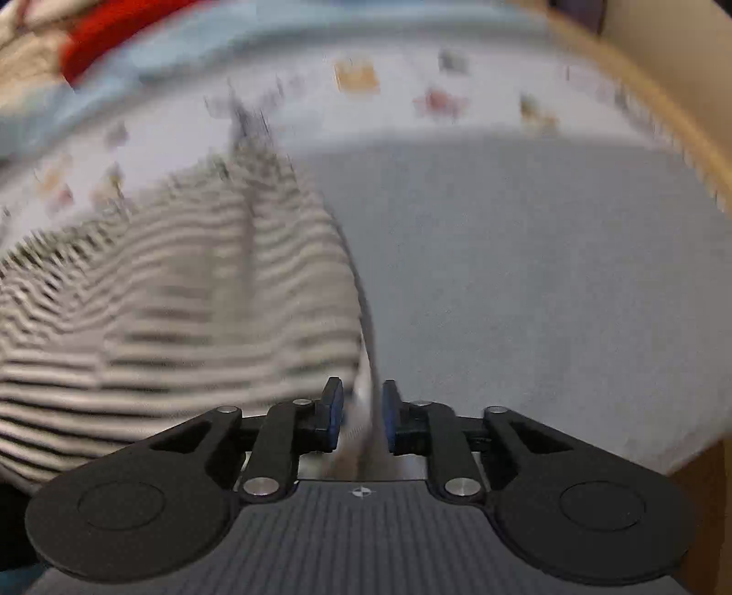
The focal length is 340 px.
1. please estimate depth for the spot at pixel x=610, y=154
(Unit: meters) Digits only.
0.322
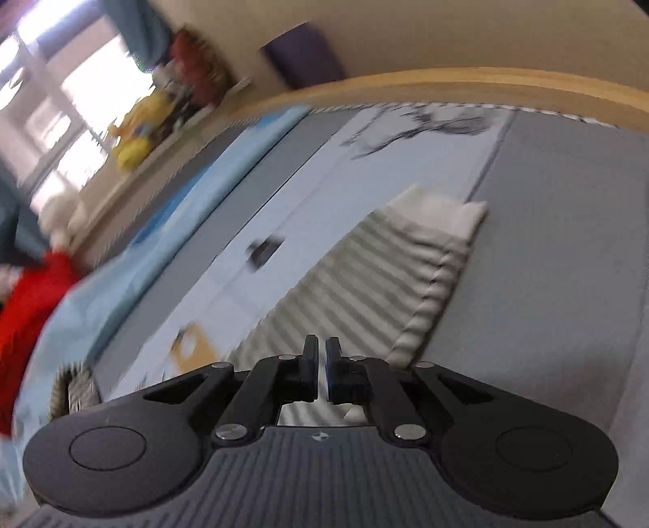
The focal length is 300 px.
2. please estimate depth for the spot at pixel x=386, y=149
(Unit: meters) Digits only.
0.420
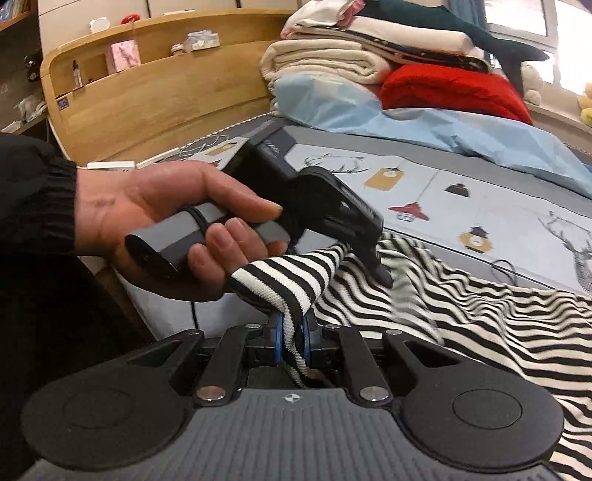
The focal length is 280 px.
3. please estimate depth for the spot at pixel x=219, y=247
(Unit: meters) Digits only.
0.169
